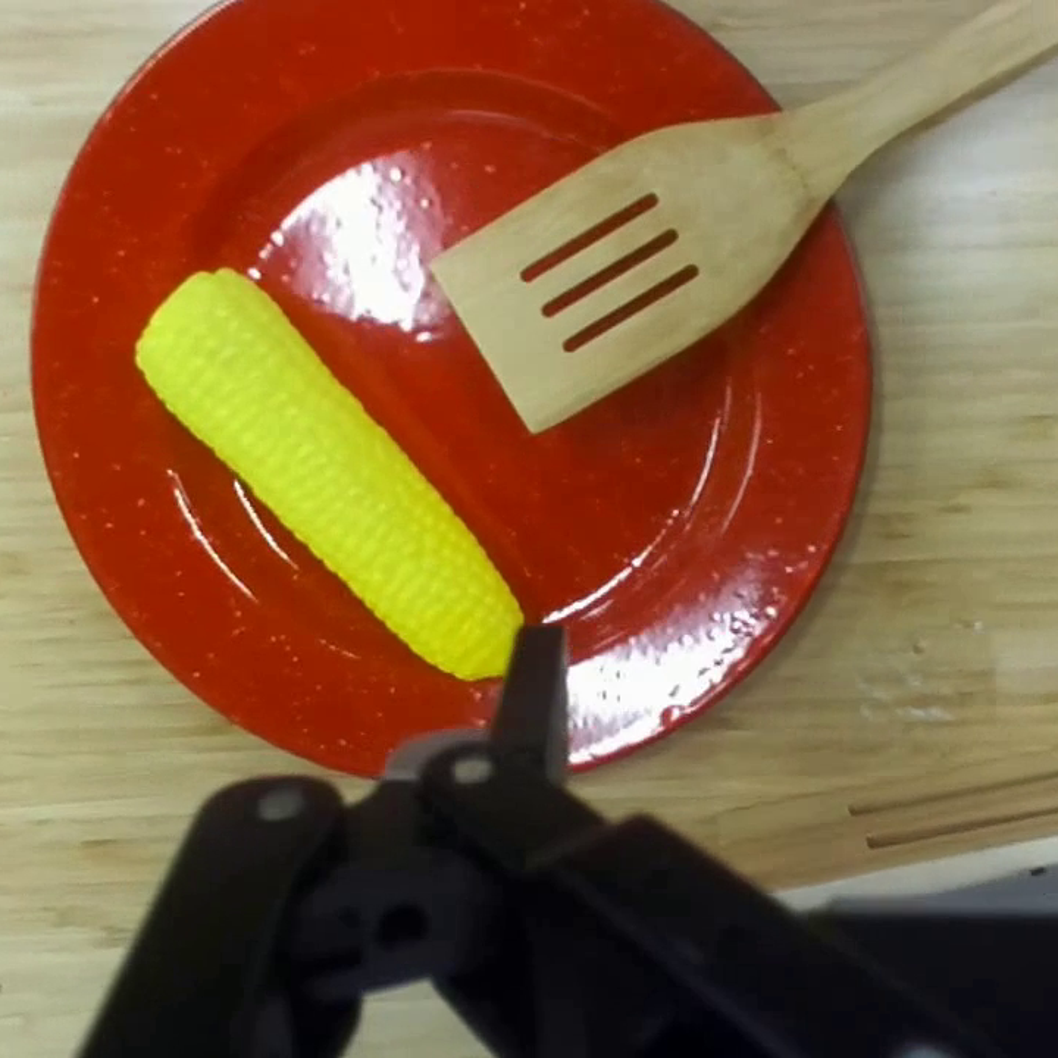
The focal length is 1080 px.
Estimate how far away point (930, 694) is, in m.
0.364
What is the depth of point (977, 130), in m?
0.336
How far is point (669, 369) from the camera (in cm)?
34.4
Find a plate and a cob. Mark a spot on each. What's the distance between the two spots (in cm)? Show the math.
Plate: pixel (778, 487), depth ≈ 33.8 cm
Cob: pixel (328, 479), depth ≈ 31.1 cm
Gap across the image ≈ 13.3 cm
Depth gap = 33.8 - 31.1 = 2.7 cm
Total distance = √(gap across the image² + depth gap²) = √(13.3² + 2.7²) = 13.6 cm
